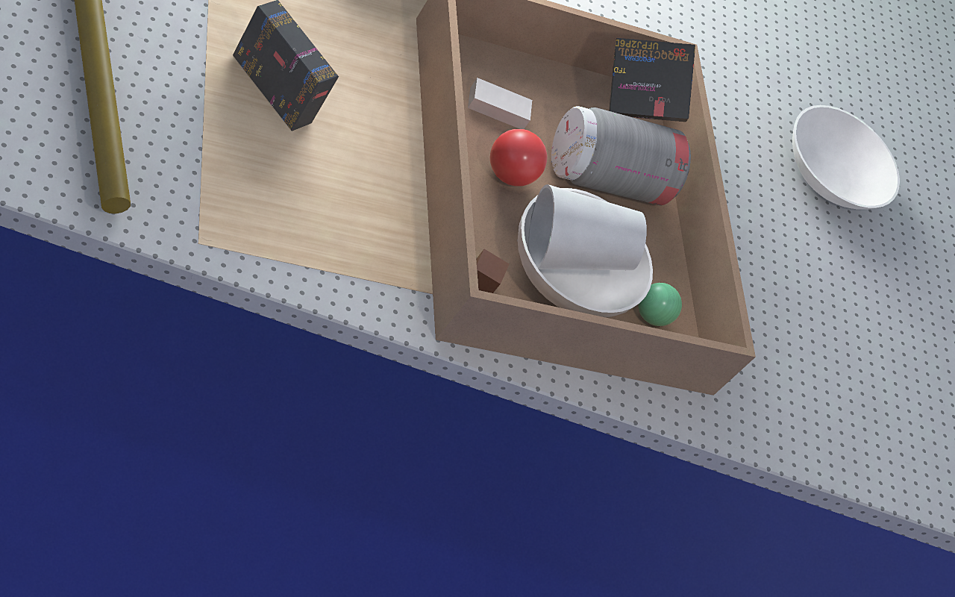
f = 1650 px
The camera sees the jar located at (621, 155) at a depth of 165 cm.
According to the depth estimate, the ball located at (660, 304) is 160 cm from the camera.
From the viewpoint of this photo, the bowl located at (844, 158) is 192 cm away.
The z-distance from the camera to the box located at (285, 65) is 154 cm.
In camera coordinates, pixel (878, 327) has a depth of 179 cm.
